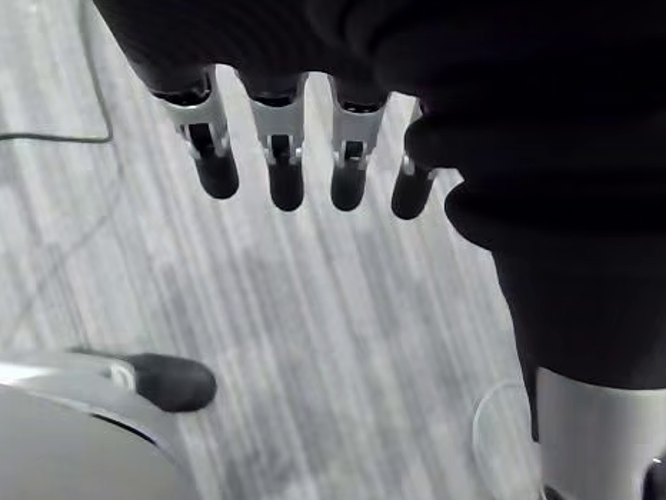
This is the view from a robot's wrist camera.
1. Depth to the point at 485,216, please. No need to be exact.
It's 71 mm away.
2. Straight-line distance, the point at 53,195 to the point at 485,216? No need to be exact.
624 mm
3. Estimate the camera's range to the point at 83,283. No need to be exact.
That's 551 mm.
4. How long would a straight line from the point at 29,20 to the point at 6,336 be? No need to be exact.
About 407 mm, straight-line.
